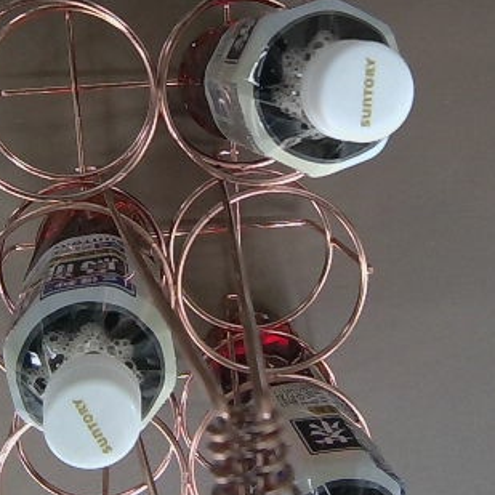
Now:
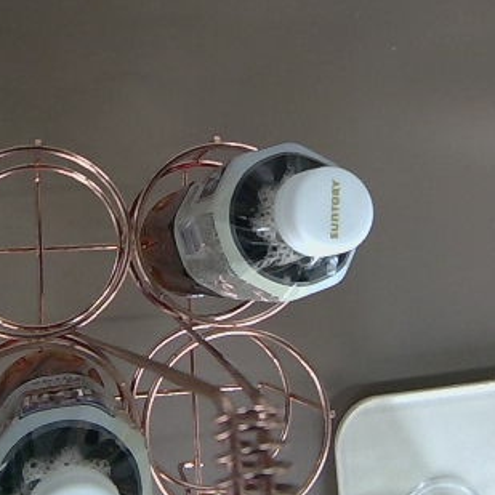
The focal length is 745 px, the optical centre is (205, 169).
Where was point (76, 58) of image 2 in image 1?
out of view
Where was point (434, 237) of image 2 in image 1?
out of view
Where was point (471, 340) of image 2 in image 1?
out of view
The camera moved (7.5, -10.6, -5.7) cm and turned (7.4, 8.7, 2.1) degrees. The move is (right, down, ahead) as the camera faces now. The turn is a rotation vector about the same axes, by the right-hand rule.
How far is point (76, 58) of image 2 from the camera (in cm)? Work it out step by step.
Match in image 1: out of view, so can't triangulate
Depth by eye ≈ 50.9 cm
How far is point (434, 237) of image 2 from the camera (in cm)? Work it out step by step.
Match in image 1: out of view, so can't triangulate
Depth by eye ≈ 54.5 cm
